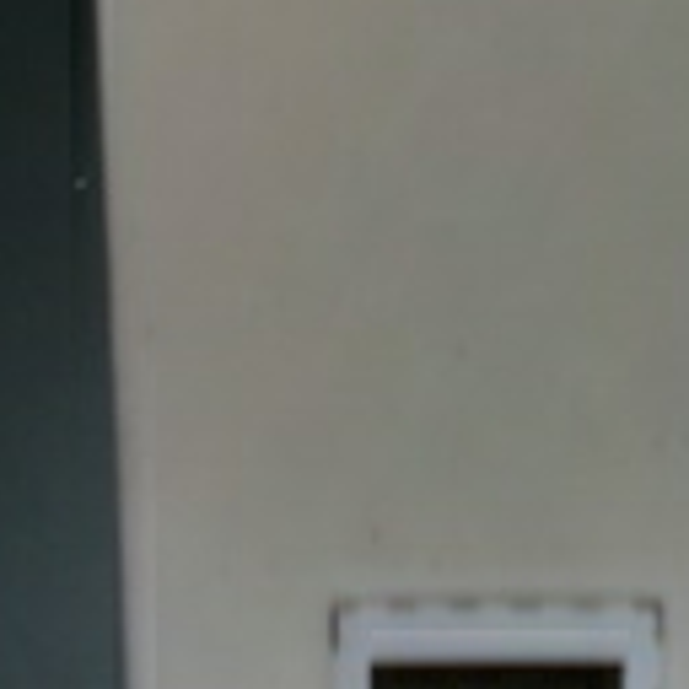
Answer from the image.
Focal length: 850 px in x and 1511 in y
Q1. Report the point-to-point distance between the spot at pixel (18, 126) and the spot at pixel (34, 384). Answer in centimeters. Number only.
A1. 4.1

Q2. Along the viewing direction, how far away is the spot at pixel (99, 557)? Answer in centimeters. Number only.
A2. 26.1

Q3. Range to the spot at pixel (83, 169)? Answer in centimeters. Number only.
A3. 24.4

Q4. Find the distance between the spot at pixel (34, 384) and the camera. Answer in centimeters. Number only.
A4. 25.4

Q5. Compute the depth of the spot at pixel (18, 126) in camera coordinates. Answer in centimeters. Number only.
A5. 24.3

Q6. Estimate the distance from the camera to the spot at pixel (99, 589). Answer in centimeters. Number only.
A6. 26.3

